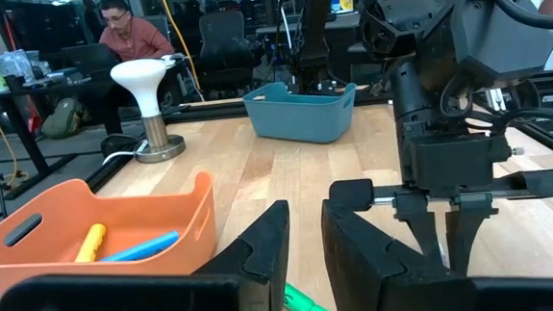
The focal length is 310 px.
Input: Give the 3D distance separating pixel (x=263, y=225) and pixel (x=473, y=183). (Unit: centimetres) Digits only.
Output: 20.4
Input: pixel (x=473, y=183) or pixel (x=72, y=131) nearer to camera
Output: pixel (x=473, y=183)
Input: Find the real distance, not the image one, between pixel (x=287, y=228) and pixel (x=265, y=284). (Unit: centimetres) Digits only.
Output: 3.2
Input: How far is pixel (x=263, y=225) from where the picture was taken? (Unit: centimetres) Digits only.
Output: 8.2
Input: Could you figure out which of pixel (x=265, y=284) and pixel (x=405, y=59) is farther away?
Output: pixel (x=405, y=59)
Input: Depth reading at pixel (x=367, y=142)? (Unit: centimetres) Digits only.
Output: 56.3
Input: How long would a straight line from pixel (x=72, y=131) to pixel (x=367, y=142) be? (Unit: centimetres) Digits only.
Output: 402.4
Input: What's the distance from my viewpoint to pixel (x=287, y=228)? (Unit: centimetres) Digits only.
Output: 8.4
